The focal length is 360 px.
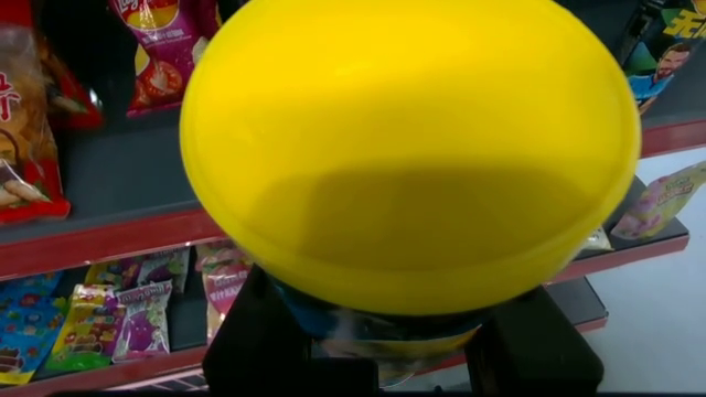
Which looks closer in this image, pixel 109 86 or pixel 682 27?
pixel 682 27

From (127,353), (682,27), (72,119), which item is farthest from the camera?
(127,353)

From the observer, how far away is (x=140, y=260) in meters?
0.78

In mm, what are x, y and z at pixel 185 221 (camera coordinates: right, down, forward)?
(-175, 17, 372)

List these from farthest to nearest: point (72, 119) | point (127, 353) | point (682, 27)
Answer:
point (127, 353) > point (72, 119) > point (682, 27)

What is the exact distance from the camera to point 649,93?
40.7 cm

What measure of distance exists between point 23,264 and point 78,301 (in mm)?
443

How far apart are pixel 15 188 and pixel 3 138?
5.2 centimetres

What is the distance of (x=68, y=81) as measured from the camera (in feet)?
1.48

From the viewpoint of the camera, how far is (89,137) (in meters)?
0.45

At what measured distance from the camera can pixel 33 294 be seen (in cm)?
74.8

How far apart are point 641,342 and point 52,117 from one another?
5.268 feet

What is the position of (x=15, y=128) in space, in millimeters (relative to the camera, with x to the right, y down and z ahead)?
(-353, -81, 371)

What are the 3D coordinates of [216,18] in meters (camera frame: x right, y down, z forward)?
(-0.185, -0.254, 0.481)

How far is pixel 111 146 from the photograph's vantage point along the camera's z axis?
17.32 inches

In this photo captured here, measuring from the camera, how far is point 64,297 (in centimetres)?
74.7

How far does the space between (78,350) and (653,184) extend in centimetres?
114.8

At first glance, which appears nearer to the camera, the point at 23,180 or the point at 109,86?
the point at 23,180

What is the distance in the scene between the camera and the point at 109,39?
0.51 meters

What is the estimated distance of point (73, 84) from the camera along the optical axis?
1.499 ft

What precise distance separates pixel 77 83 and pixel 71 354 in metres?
0.52

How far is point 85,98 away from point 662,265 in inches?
68.79

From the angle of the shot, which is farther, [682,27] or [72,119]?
[72,119]
